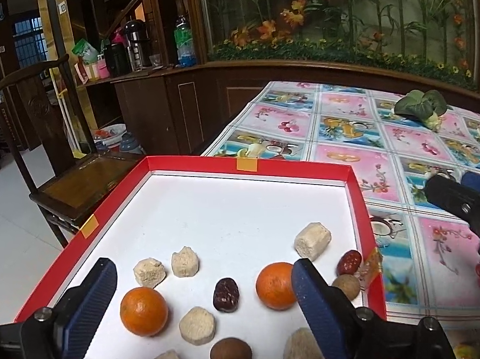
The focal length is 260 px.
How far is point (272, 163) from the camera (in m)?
0.29
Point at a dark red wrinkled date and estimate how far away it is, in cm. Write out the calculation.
Location: (226, 294)
Endpoints: (213, 293), (239, 296)
Apparent size = sqrt((239 - 213)^2 + (296 - 293)^2) = 26 px
Physical size: about 1.8 cm
Distance from the camera = focal length * physical size / apparent size = 260 * 1.8 / 26 = 18.0 cm
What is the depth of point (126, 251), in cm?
23.8
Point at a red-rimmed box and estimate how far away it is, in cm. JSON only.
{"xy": [240, 212], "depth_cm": 26.3}
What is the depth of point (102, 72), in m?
1.59
